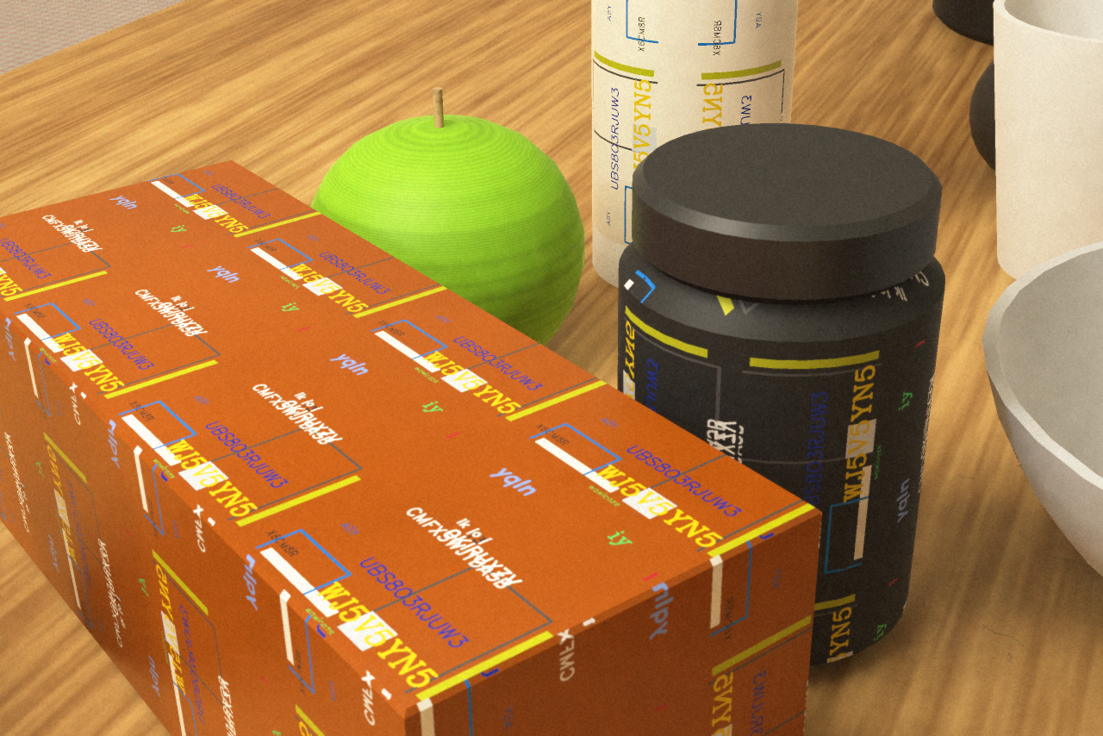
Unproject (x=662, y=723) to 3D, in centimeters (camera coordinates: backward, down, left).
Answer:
(-23.1, 5.4, -1.7)

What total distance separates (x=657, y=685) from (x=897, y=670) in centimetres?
9.8

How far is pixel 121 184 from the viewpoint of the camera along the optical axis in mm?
554

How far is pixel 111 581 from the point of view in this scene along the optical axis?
0.293 m

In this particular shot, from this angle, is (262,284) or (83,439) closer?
(83,439)

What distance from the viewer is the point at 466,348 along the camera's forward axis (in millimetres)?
285

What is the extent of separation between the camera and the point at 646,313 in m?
0.278

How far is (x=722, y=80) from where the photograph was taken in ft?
1.401

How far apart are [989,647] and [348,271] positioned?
6.08 inches

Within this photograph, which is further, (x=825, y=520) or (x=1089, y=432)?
(x=1089, y=432)

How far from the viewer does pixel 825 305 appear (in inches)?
10.48

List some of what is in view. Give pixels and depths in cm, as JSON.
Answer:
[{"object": "jar", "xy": [796, 335], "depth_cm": 26.4}]

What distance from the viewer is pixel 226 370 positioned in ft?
0.914

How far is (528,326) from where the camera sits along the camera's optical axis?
39.0cm

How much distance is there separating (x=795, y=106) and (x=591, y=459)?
1.317 ft

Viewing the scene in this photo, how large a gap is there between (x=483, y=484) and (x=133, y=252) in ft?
0.407

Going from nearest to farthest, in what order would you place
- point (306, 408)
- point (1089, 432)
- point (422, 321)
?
point (306, 408) < point (422, 321) < point (1089, 432)

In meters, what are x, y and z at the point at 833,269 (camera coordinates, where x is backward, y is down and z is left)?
(-0.261, -0.017, -0.049)
